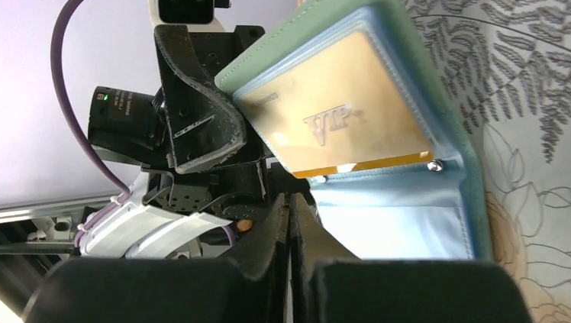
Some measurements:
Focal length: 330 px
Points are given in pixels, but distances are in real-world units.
**Measure how far pixel (x=519, y=134) and pixel (x=276, y=166) are from each other.**
33.6 centimeters.

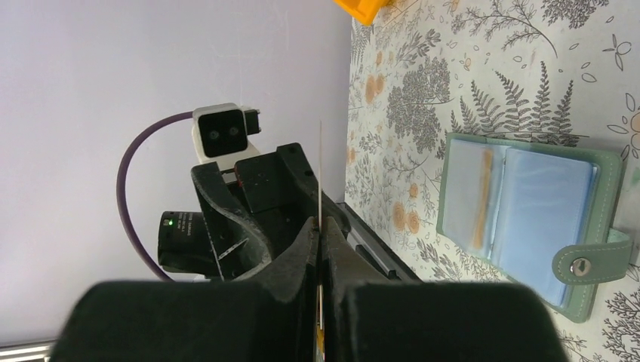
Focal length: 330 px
**Measure how far pixel (x=613, y=205) and pixel (x=89, y=159) are from each other.**
79.5 centimeters.

